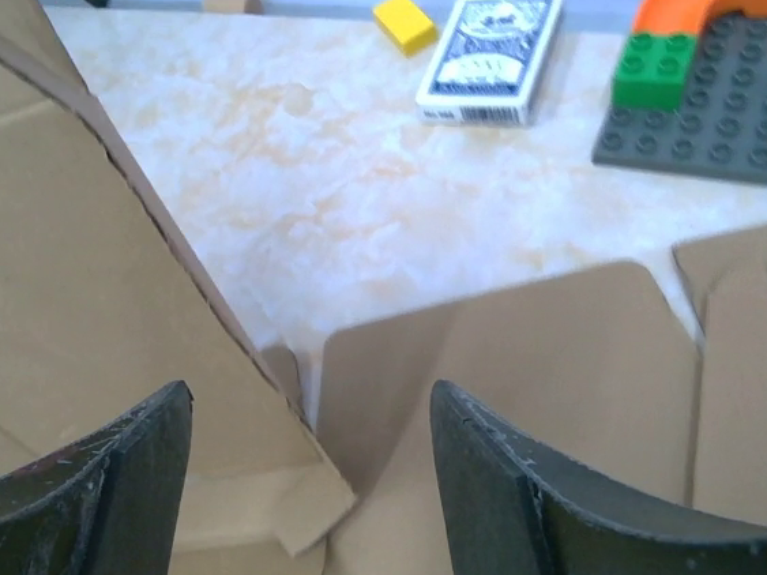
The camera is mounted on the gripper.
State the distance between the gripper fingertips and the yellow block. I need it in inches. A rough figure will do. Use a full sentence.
The distance from the fingertips to the yellow block is 13 in.
